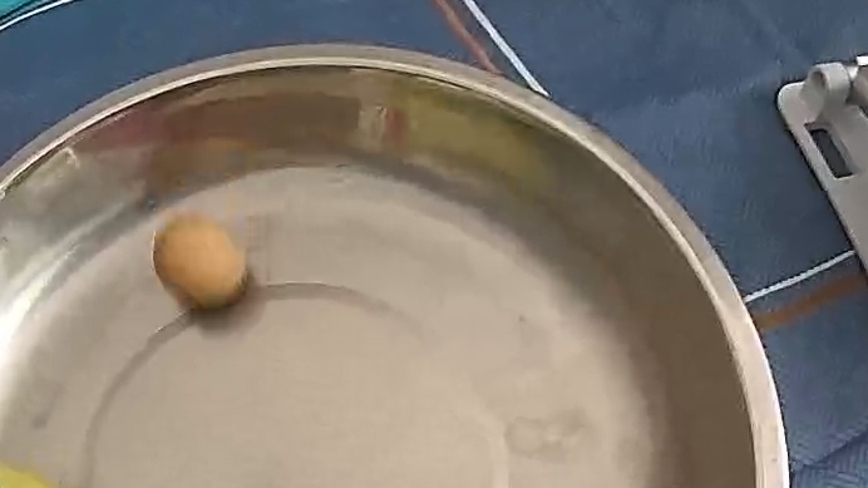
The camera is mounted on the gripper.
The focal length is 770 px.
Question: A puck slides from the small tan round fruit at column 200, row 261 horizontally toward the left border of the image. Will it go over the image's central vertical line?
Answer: No

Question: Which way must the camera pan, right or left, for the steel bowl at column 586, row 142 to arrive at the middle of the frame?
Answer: Right

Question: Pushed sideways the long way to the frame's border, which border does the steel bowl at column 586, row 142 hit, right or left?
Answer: Left

